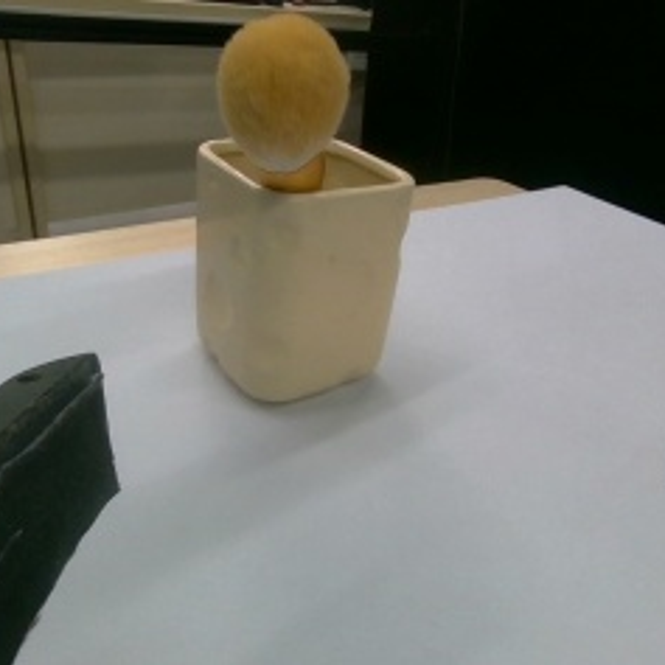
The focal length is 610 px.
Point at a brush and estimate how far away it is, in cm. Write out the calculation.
Position in the image: (284, 77)
Edge pixels: (217, 80), (340, 118)
Size in pixels = sqrt((340 - 217)^2 + (118 - 80)^2) = 129 px
Actual size: about 4.2 cm
Depth = focal length * actual size / size in pixels = 610 * 4.2 / 129 = 19.9 cm
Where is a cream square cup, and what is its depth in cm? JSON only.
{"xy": [296, 251], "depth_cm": 24.8}
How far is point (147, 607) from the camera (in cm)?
20.0
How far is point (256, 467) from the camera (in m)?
0.26
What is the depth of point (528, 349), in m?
0.38
